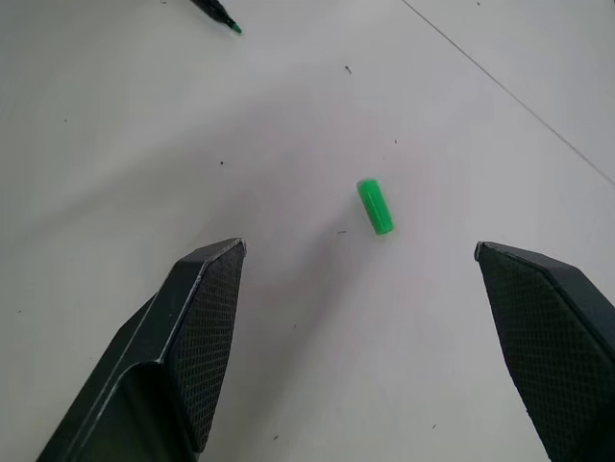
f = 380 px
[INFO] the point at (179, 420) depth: 2.5 inches
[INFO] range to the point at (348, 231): 8.0 inches
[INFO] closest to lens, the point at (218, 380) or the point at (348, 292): the point at (218, 380)
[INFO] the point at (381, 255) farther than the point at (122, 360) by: 5.7 inches
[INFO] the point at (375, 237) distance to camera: 8.0 inches
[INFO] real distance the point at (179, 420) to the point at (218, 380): 0.6 inches
